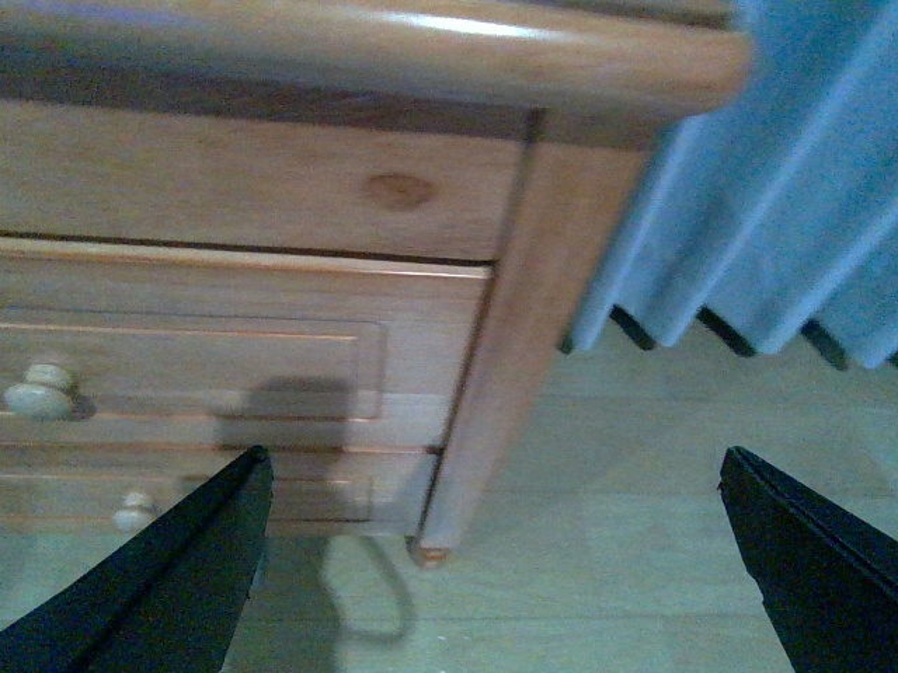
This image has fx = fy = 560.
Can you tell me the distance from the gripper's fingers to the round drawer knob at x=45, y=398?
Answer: It's 23 centimetres.
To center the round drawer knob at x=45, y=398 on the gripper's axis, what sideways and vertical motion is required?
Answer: Go 18 centimetres to the left and 7 centimetres down.
